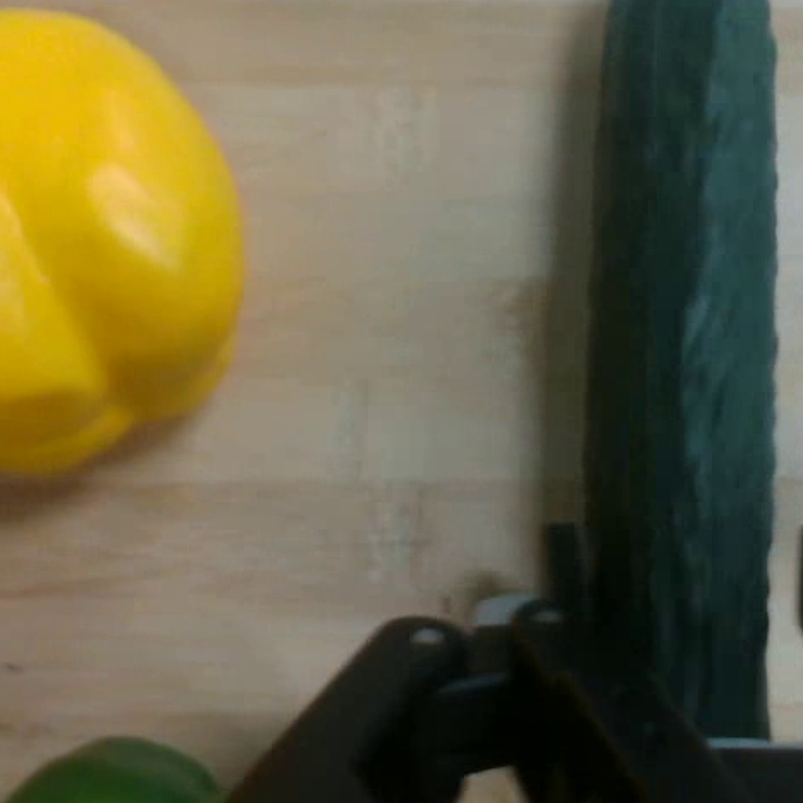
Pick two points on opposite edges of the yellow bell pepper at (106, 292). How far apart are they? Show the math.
Real size ≈ 7.6 cm
Edge pixels: (106, 30), (106, 451)
Size in pixels = 451 - 30 = 421 px
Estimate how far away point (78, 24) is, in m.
0.18
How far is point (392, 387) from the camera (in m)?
0.23
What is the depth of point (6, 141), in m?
0.17
